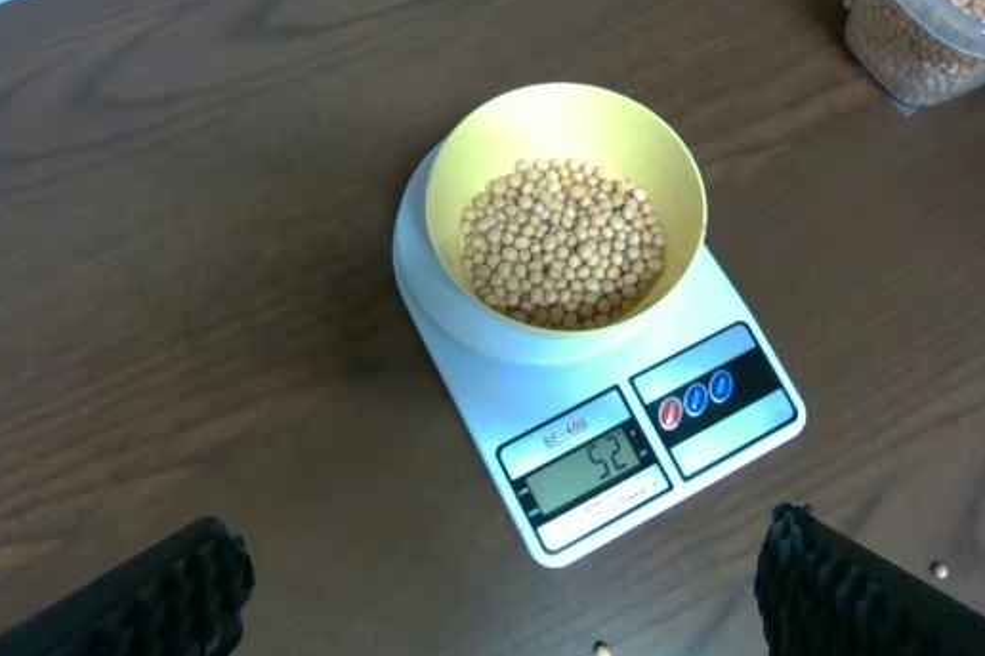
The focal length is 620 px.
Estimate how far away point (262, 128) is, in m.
0.373
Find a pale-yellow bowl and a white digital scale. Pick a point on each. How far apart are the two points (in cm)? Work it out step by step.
Pale-yellow bowl: pixel (552, 121), depth ≈ 29.3 cm
White digital scale: pixel (617, 420), depth ≈ 29.6 cm
Gap across the image ≈ 14.6 cm
Depth gap = 29.6 − 29.3 = 0.3 cm
Straight-line distance = √(gap across the image² + depth gap²) = √(14.6² + 0.3²) = 14.6 cm
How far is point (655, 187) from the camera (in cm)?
29.1
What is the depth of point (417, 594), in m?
0.291
